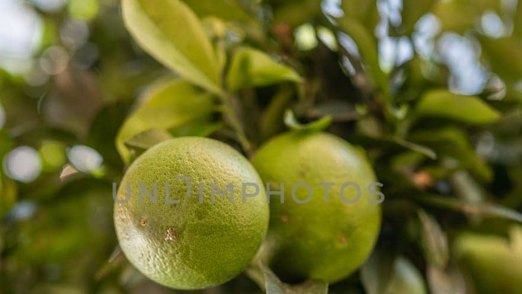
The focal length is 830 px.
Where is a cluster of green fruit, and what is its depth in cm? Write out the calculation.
Pixel: (247, 219)
Endpoints: (115, 219), (378, 204)
Span in the image = √((378 - 115)² + (219 - 204)²) = 263 px
True span ≈ 10.8 cm
Depth = focal length × true span / span in the image = 830 × 10.8 / 263 = 34.1 cm
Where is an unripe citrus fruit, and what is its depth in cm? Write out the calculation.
Pixel: (191, 213)
Endpoints: (118, 239), (263, 188)
Span in the image = √((263 - 118)² + (239 - 188)²) = 154 px
True span ≈ 6.1 cm
Depth = focal length × true span / span in the image = 830 × 6.1 / 154 = 32.9 cm
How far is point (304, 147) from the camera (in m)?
0.380
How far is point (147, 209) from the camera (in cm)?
33.1
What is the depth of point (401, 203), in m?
0.442
